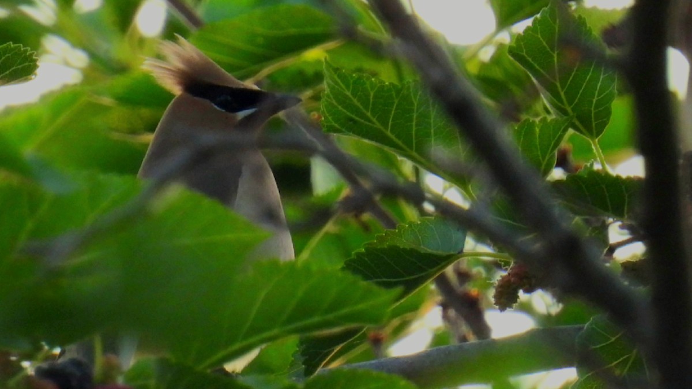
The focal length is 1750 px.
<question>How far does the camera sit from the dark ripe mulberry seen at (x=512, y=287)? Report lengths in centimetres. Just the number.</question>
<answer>53.7</answer>
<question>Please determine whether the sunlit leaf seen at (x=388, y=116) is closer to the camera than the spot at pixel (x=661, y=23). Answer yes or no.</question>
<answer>no</answer>
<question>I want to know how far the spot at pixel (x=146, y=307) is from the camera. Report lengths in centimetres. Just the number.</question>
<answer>38.5</answer>
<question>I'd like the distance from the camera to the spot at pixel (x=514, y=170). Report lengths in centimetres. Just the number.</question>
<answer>33.0</answer>
